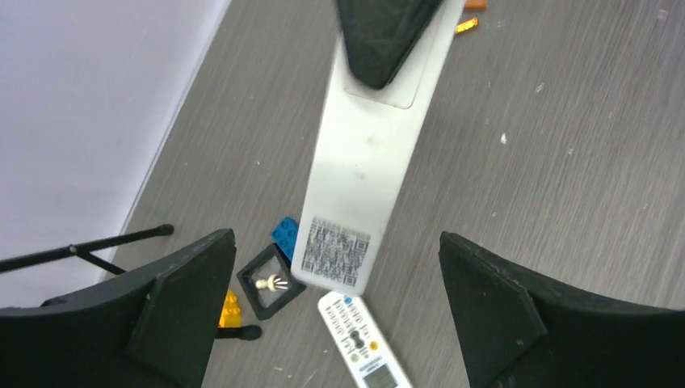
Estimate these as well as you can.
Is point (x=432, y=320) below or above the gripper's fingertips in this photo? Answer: below
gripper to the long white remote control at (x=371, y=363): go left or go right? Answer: right
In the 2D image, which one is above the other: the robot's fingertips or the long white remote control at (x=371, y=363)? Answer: the robot's fingertips
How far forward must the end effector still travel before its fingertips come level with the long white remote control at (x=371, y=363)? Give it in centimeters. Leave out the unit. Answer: 1.5
